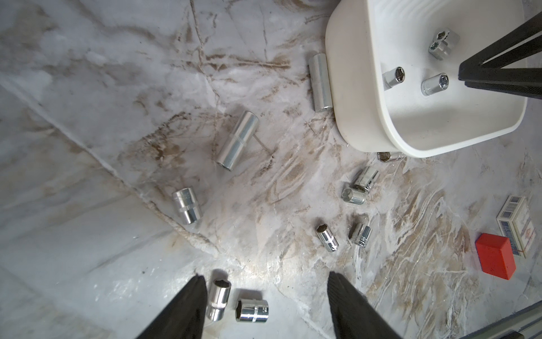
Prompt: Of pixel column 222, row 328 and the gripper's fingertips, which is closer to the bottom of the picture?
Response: pixel column 222, row 328

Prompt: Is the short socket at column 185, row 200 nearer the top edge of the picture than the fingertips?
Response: yes

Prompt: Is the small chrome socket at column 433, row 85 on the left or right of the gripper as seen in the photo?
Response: right

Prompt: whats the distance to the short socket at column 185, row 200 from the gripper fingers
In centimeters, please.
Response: 8.3cm

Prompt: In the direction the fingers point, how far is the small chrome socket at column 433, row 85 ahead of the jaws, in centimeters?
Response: 19.9cm

